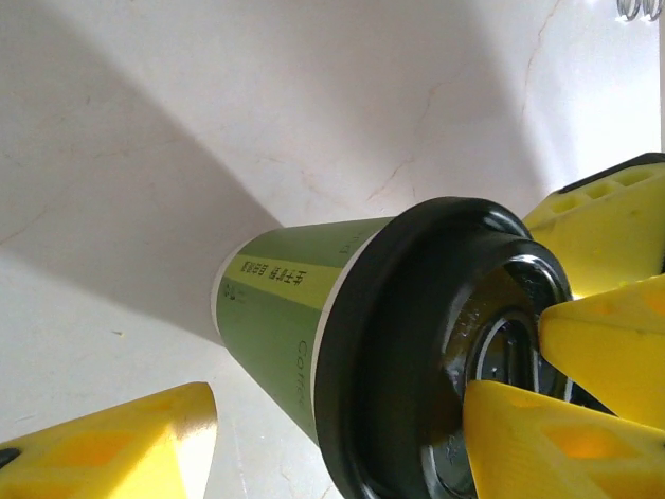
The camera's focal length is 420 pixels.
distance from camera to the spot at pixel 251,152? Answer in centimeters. Somewhere near 18.6 centimeters.
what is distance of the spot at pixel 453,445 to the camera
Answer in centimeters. I'd estimate 9.2 centimeters.
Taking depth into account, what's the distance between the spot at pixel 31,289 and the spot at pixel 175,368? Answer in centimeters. I'd say 6.2 centimeters.
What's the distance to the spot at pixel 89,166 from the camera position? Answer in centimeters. The camera is 14.9 centimeters from the spot at pixel 89,166.
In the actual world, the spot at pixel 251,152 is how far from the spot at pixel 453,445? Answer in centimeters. Looks like 14.3 centimeters.
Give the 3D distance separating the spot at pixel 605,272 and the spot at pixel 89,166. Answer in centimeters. Roughly 19.1 centimeters.
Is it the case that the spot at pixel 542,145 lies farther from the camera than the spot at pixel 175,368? Yes.
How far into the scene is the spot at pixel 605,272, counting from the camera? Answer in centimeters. Approximately 15.0 centimeters.
